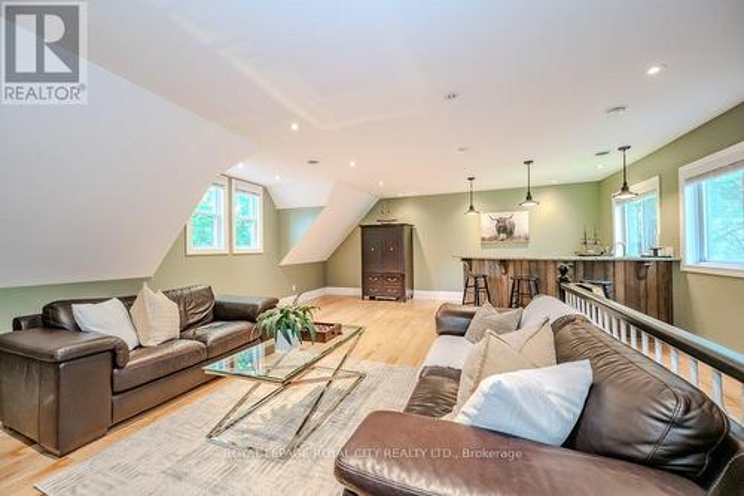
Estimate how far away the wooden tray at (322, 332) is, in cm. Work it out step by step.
Edge pixels: (303, 332), (340, 334)
Physical size ≈ 31.6 cm
Apparent size = √((340 − 303)² + (334 − 332)²) = 37 px
Focal length ≈ 310 px
Distance from the camera = focal length × physical size / apparent size = 310 × 31.6 / 37 = 264.8 cm
